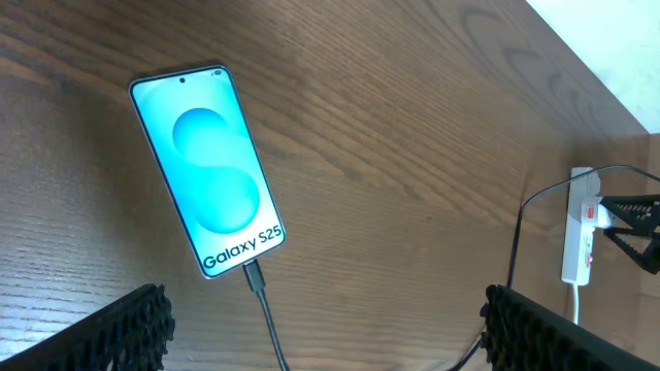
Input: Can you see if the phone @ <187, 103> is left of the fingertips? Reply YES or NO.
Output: YES
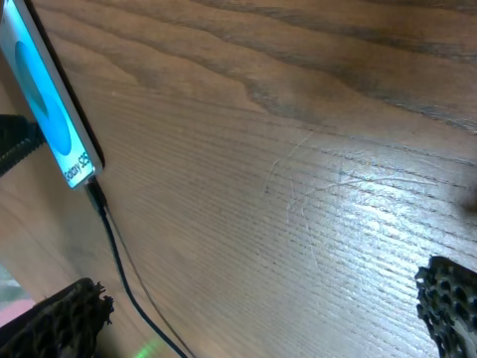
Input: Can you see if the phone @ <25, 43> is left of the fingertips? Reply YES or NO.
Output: YES
